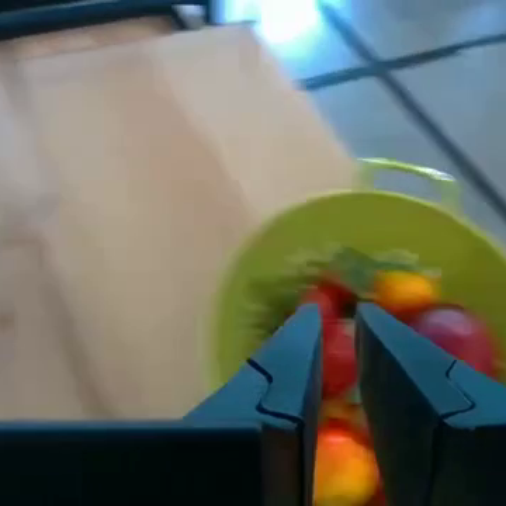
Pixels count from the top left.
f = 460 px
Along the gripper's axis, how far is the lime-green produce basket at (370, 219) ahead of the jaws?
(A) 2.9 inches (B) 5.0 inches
B
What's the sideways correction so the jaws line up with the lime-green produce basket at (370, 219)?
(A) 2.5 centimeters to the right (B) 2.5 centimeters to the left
A
